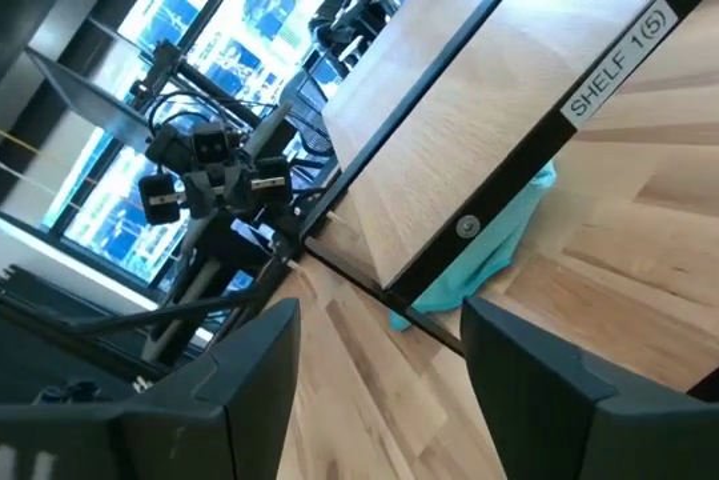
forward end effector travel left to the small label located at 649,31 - 0.034 meters.
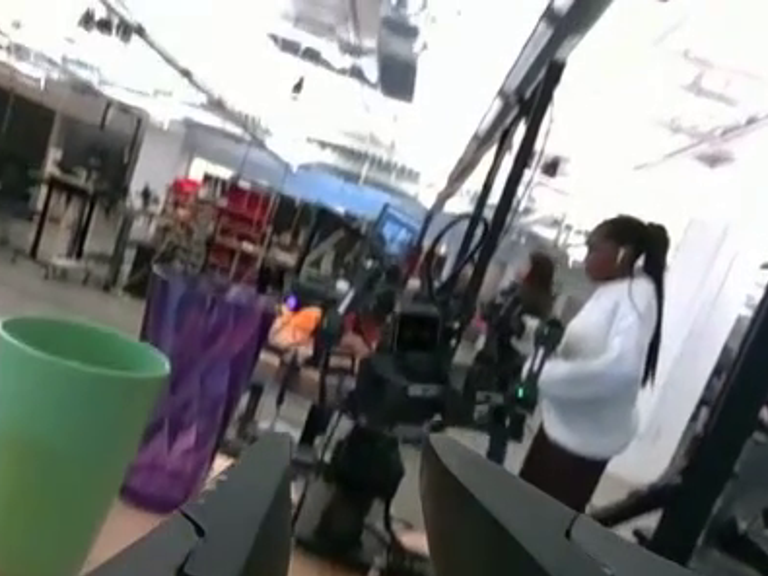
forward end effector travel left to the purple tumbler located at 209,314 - 0.304 meters.
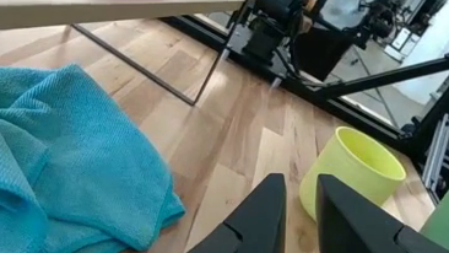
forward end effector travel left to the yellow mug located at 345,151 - 0.263 meters.
